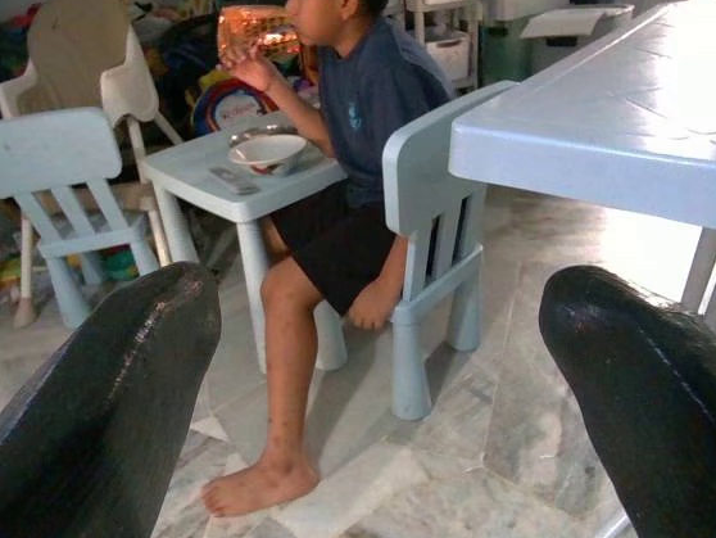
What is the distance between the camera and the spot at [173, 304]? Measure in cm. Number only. 7.9
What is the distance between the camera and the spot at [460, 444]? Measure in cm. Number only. 105.9
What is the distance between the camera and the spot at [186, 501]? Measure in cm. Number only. 100.7
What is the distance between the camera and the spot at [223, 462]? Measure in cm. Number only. 107.1
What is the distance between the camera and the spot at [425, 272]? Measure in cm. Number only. 101.1
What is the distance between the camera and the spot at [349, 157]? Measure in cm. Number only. 102.4
